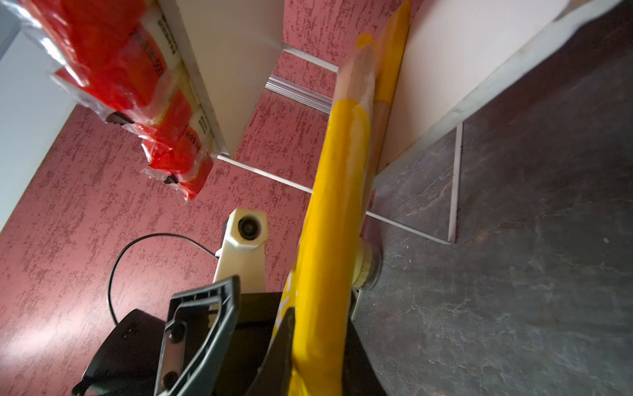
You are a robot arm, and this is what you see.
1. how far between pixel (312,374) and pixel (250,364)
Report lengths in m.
0.117 m
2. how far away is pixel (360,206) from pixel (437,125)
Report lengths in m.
0.079 m
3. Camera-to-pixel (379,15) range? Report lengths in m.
0.453 m
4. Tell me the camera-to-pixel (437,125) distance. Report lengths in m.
0.138 m
